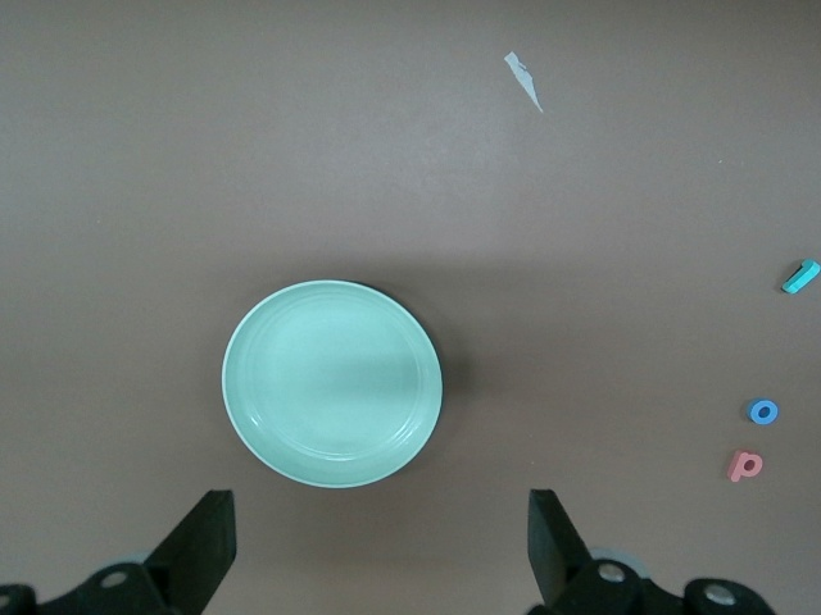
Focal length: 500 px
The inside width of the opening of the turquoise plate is 187 millimeters.
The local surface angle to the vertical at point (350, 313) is 86 degrees.
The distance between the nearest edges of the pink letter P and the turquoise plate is 292 millimeters.
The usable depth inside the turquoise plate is 21 millimeters.
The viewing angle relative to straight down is 12 degrees.
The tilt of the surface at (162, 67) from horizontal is 0 degrees.
